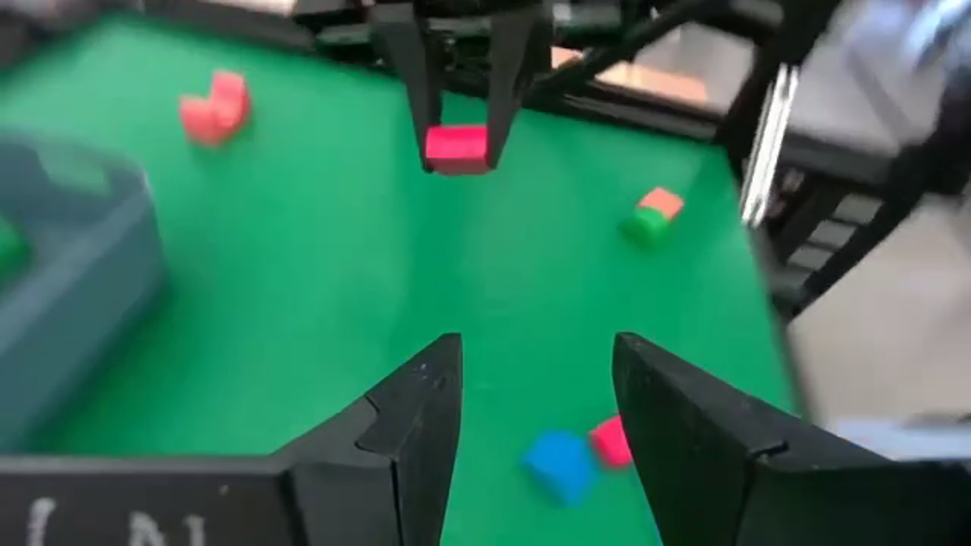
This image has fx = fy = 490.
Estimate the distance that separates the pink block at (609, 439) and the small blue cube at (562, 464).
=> about 3.7 cm
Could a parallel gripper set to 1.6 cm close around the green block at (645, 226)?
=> no
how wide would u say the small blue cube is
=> about 4.0 cm
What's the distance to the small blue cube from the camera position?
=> about 28.9 cm
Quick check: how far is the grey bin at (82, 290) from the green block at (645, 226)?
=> about 40.0 cm
